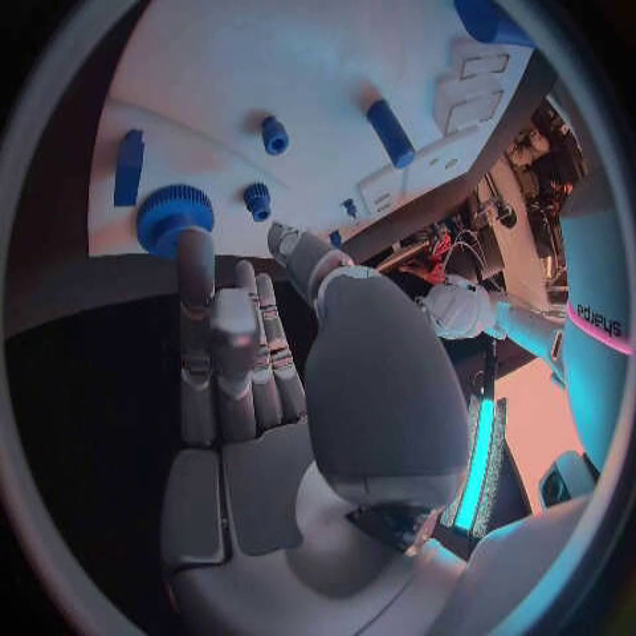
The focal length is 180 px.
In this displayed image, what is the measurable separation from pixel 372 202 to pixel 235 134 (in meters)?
0.213

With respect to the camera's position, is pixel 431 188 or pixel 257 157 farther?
pixel 431 188

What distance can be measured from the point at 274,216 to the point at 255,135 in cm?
10.6

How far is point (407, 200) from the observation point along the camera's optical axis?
284mm

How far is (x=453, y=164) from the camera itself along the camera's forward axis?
196 mm

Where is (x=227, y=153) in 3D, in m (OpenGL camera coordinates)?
(-0.055, 0.084, -0.088)

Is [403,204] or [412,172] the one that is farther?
[403,204]

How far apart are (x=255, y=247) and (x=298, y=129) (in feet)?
0.513

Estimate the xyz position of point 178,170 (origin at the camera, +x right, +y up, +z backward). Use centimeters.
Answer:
(-8.7, 7.7, -8.1)

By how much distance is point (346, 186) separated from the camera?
0.189 m

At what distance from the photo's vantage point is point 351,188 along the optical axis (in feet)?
0.651

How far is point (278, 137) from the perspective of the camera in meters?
0.076

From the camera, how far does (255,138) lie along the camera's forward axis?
86 millimetres

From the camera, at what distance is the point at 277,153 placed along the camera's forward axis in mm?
84

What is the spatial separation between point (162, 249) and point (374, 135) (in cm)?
18.4

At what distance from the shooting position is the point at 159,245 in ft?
0.325

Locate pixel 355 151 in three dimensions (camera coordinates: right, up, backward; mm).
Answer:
(38, 120, -133)

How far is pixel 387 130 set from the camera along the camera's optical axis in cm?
8.8

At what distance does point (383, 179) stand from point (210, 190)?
0.194 meters

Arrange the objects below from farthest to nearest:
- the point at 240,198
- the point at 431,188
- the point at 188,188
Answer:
the point at 431,188, the point at 240,198, the point at 188,188

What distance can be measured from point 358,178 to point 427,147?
0.097 metres

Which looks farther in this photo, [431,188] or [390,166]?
[431,188]

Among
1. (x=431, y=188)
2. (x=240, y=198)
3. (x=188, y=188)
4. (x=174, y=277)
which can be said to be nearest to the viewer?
(x=188, y=188)
